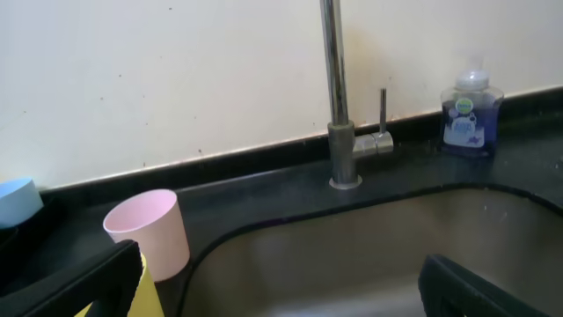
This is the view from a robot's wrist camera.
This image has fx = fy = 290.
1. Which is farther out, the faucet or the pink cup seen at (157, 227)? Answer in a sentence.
Ranking the faucet and the pink cup seen at (157, 227) by depth, the farther comes out as the faucet.
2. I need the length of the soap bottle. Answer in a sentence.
A ruler laid along the soap bottle would read about 13 cm.
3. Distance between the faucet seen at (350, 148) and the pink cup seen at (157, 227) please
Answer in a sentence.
The actual distance between the faucet seen at (350, 148) and the pink cup seen at (157, 227) is close to 26 cm.
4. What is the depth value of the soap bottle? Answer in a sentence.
The soap bottle is at a depth of 41 cm.
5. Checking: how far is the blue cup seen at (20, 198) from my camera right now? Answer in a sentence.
From the look of it, the blue cup seen at (20, 198) is 43 cm from the camera.
